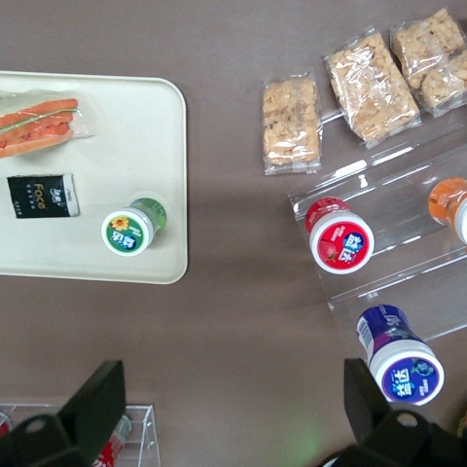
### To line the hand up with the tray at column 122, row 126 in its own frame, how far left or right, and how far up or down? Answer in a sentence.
It's 16.5 cm to the left and 14.6 cm up in the gripper's frame.

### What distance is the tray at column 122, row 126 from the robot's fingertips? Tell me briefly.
Looks like 39.6 cm.

